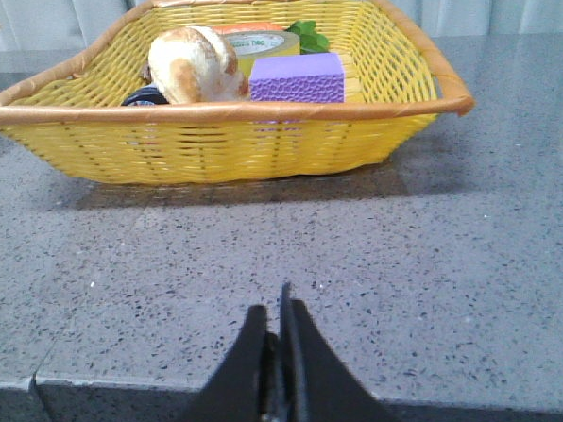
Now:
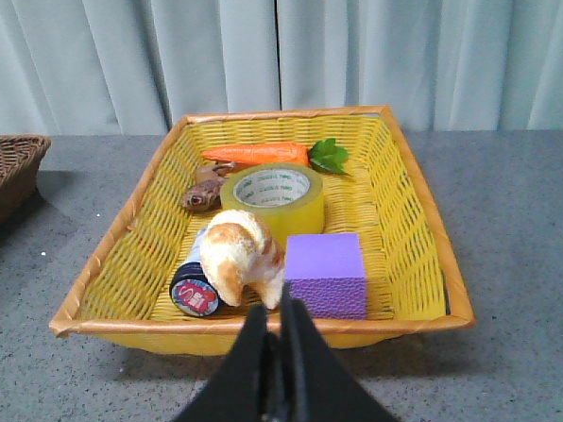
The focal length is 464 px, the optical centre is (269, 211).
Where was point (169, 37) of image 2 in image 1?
out of view
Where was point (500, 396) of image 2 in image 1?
[502, 207]
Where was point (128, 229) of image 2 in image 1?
[75, 76]
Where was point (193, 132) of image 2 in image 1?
[158, 17]
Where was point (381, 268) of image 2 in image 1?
hidden
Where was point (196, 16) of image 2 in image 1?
out of view
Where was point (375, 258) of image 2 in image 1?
hidden
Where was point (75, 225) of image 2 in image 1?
hidden
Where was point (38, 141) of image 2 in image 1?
out of view
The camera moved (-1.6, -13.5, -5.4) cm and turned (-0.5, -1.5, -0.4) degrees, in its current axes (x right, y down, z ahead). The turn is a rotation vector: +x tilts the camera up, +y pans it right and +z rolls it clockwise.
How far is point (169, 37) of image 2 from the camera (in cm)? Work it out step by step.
Match in image 1: out of view, so can't triangulate
Depth by eye ≈ 70.3 cm
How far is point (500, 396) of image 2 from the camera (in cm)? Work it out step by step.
Match in image 1: (502, 207)
Lens distortion: small
Corrected for the turn = (502, 207) rotated by (0.5, 1.5, 0.4) degrees = (517, 205)
Disparity in y = 205 − 396 = -191 px
Pixels from centre = 205 − 211 = -6 px
Depth = (focal length × move down − pixels from centre × move ahead) ÷ disparity = (464 × (-13.5) − (-6) × (-5.4)) ÷ (-191) = (-6264 − 32.4) ÷ (-191) = -6296.4 ÷ (-191) = 33.0 cm
